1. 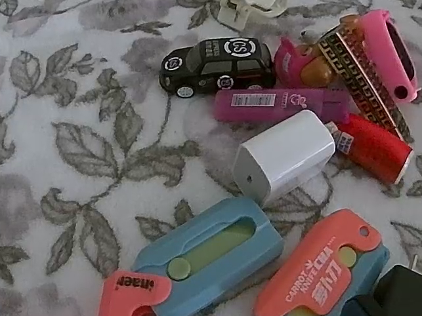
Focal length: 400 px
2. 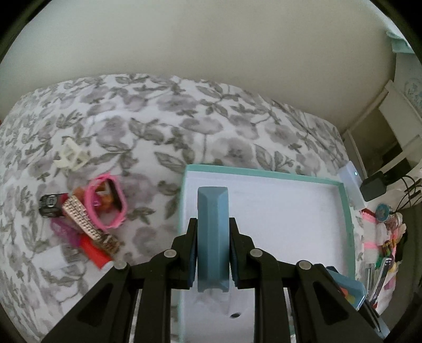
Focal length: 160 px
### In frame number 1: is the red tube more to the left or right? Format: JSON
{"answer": "right"}

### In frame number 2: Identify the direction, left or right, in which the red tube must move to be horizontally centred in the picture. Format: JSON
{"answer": "right"}

